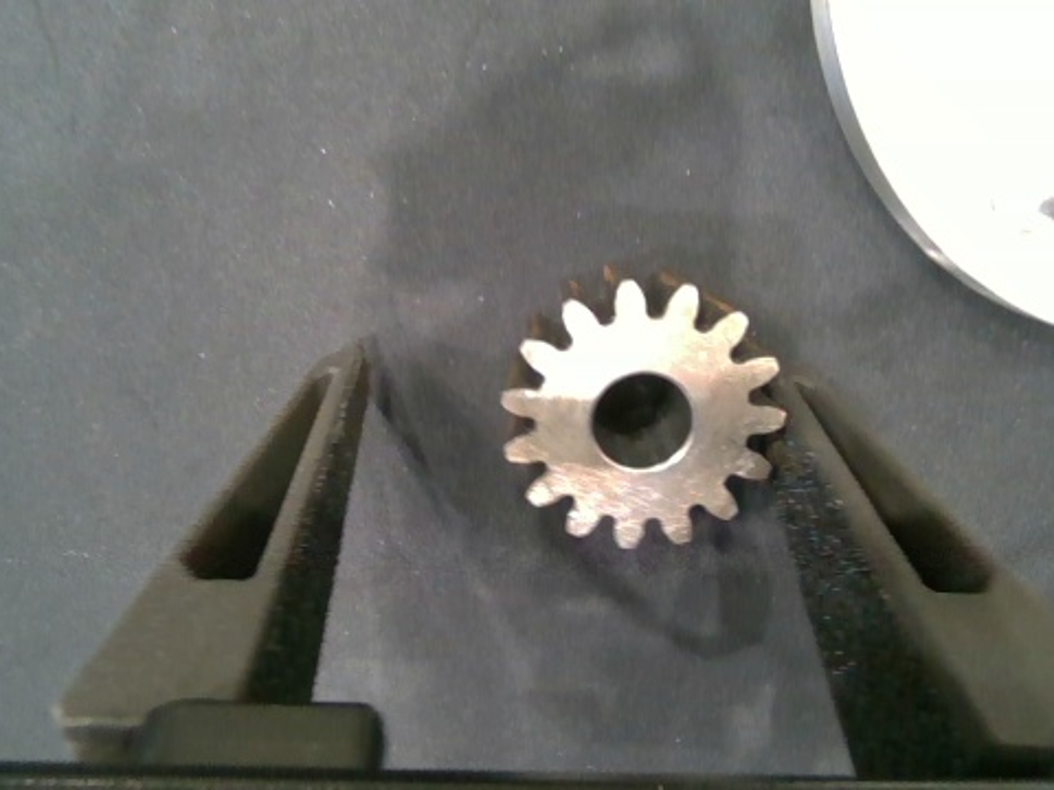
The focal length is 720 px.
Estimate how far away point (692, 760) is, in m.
0.155
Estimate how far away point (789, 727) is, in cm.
15.1
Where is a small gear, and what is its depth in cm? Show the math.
Pixel: (644, 415)
Edge pixels: (633, 281), (652, 519)
Apparent size = √((652 − 633)² + (519 − 281)²) = 239 px
Actual size ≈ 4.0 cm
Distance from the camera = focal length × actual size ÷ apparent size = 720 × 4.0 ÷ 239 = 12.1 cm
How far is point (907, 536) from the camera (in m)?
0.089
